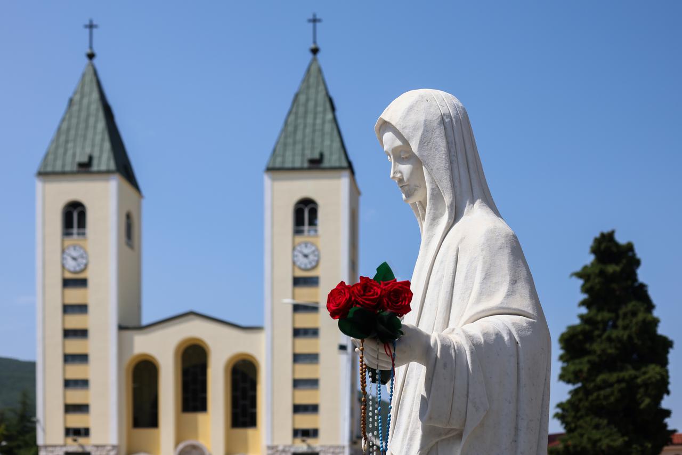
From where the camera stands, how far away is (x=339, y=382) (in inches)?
2083

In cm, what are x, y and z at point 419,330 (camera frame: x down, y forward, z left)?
(34, 358, -26)

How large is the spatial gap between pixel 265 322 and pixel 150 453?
8.93m

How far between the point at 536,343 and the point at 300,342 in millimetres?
50421

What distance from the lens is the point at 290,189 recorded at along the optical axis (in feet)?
181

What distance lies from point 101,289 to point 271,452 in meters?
12.0

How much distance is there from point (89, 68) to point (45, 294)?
510 inches

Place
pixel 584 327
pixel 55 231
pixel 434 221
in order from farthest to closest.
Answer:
pixel 55 231 → pixel 584 327 → pixel 434 221

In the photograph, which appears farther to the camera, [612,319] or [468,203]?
[612,319]

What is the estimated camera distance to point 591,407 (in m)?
30.2

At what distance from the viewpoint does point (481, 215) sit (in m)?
4.04

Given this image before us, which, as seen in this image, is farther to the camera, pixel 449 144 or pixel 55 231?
pixel 55 231

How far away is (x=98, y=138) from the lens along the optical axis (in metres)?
56.4

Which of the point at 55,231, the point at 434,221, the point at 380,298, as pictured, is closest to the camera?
the point at 380,298

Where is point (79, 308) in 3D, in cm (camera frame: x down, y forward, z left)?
(410, 5509, 1333)

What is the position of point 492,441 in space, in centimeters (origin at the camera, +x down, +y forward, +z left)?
(74, 373, -52)

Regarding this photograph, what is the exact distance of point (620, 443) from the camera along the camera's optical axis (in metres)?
28.9

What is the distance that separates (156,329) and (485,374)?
176ft

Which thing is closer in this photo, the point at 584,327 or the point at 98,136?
the point at 584,327

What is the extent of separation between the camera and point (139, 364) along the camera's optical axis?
186ft

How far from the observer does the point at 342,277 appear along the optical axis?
54.5 m

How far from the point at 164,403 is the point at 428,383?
53.0 metres

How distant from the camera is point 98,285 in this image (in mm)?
55125
